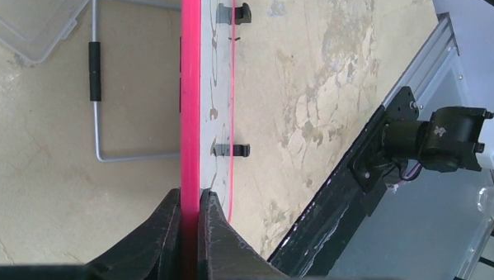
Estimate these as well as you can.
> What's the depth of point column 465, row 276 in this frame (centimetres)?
about 90.1 centimetres
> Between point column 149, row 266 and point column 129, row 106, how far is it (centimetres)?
about 28.4 centimetres
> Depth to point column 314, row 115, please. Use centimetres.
about 51.2 centimetres
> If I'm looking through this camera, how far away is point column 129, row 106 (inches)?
about 13.2 inches
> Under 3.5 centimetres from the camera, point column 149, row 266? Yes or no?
no
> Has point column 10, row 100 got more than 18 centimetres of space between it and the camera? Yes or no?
yes
